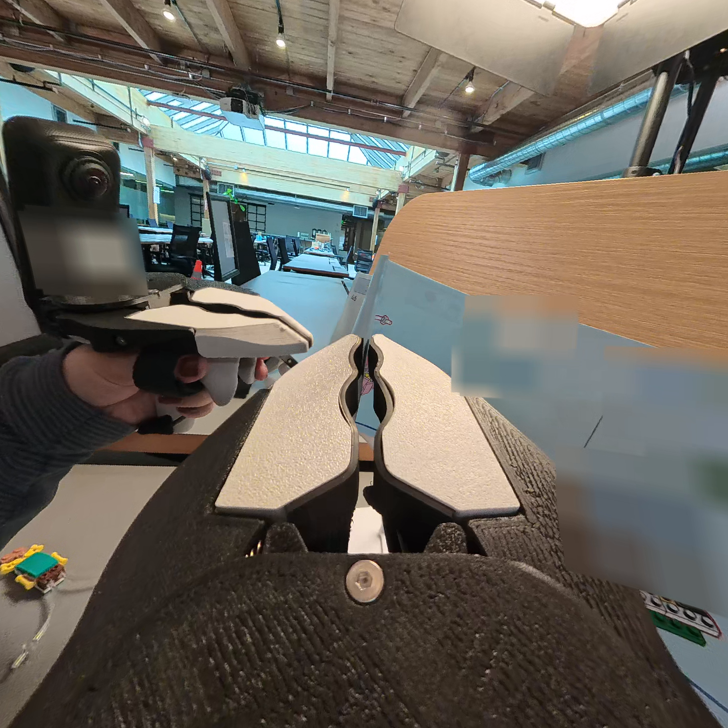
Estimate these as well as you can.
The point at <28, 686> is at a depth of 230 millimetres.
The point at <394, 395> is at a depth of 92 millimetres.
The point at <5, 13> is at a depth of 4179 millimetres.
The point at <6, 689> is at a depth of 227 millimetres.
The point at <25, 108> is at a depth of 4904 millimetres.
